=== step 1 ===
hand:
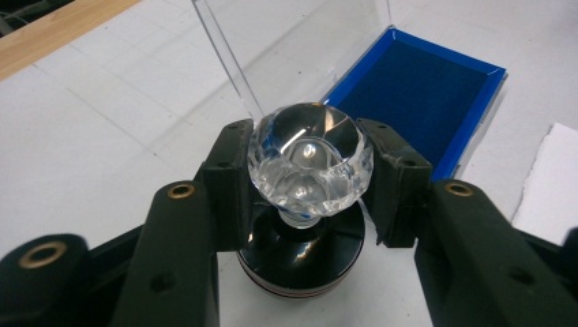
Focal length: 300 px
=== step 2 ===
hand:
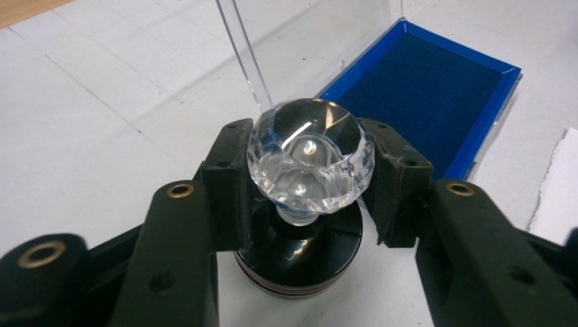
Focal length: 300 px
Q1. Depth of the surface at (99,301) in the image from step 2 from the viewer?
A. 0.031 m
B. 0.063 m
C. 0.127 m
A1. B. 0.063 m

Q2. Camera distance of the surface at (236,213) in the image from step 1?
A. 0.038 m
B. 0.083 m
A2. B. 0.083 m

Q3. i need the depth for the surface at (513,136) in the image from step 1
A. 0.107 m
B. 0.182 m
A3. B. 0.182 m

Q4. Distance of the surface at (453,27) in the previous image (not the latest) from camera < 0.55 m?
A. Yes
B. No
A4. A. Yes

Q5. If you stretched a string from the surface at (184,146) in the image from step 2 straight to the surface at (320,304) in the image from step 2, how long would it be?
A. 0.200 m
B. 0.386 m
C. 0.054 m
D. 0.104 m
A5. D. 0.104 m

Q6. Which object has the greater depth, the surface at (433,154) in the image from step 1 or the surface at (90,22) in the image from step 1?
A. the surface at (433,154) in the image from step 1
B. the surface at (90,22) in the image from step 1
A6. B. the surface at (90,22) in the image from step 1

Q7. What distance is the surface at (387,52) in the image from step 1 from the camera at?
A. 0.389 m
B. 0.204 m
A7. B. 0.204 m

